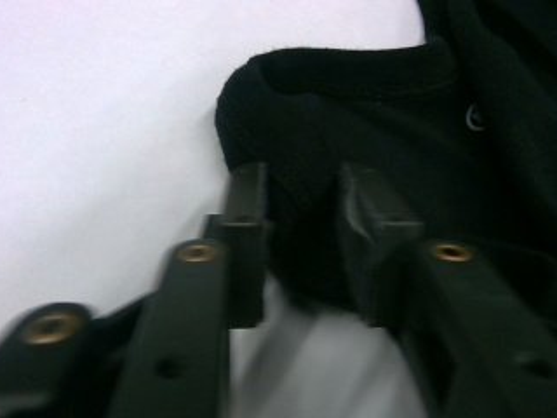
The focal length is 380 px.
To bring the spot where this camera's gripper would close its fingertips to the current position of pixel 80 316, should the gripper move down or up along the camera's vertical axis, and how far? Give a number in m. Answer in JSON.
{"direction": "down", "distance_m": 0.023}

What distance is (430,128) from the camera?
17.2 cm

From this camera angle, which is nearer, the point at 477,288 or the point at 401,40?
the point at 477,288

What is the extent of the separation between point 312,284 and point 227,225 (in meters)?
0.05

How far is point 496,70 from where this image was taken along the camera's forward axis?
17.8 cm

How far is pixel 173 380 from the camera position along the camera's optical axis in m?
0.05

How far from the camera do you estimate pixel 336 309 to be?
132mm

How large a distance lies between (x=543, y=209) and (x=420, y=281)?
0.11 metres

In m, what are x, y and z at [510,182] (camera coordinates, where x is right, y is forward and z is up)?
(0.100, 0.163, 0.012)

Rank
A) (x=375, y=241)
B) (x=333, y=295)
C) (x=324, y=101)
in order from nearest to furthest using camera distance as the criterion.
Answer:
1. (x=375, y=241)
2. (x=333, y=295)
3. (x=324, y=101)

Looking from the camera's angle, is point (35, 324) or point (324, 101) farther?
point (324, 101)

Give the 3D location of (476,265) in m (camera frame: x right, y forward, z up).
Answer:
(0.038, 0.072, -0.011)

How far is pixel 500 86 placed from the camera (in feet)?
0.57

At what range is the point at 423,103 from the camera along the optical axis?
0.574ft

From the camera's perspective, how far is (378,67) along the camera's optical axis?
0.17 metres

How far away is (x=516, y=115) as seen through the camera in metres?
0.17

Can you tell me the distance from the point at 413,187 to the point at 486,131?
47 mm

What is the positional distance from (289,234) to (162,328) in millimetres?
75

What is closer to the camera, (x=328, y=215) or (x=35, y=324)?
(x=35, y=324)

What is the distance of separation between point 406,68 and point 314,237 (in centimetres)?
9.4

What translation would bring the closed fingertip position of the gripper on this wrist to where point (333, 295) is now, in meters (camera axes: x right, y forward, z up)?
(0.014, 0.018, -0.033)

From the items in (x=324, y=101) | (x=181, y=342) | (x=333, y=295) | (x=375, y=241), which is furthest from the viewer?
(x=324, y=101)

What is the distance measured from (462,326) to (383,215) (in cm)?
3.1

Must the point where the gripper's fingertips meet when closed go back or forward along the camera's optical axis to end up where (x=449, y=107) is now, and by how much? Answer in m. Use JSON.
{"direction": "forward", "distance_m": 0.069}

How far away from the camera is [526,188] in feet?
0.51

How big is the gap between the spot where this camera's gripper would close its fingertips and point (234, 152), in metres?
0.04

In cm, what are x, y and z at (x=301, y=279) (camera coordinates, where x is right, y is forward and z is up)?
(0.8, 12.8, -2.4)
